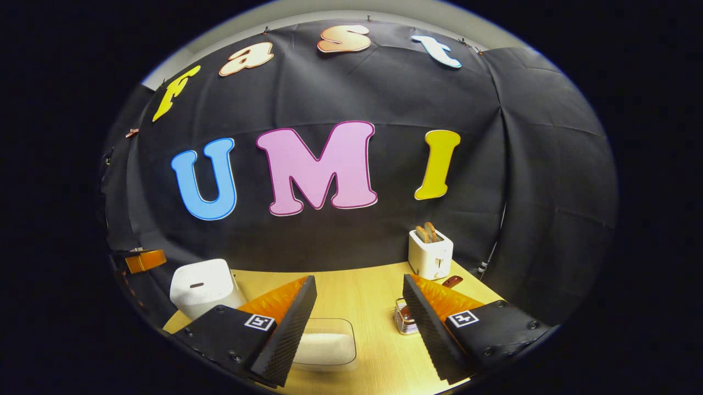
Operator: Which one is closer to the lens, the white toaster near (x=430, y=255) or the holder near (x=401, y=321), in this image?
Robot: holder
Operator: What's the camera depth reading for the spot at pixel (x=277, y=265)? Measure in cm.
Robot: 64.1
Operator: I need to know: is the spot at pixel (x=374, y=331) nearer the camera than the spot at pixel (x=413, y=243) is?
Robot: Yes
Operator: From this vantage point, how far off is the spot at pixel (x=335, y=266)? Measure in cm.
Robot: 67.2
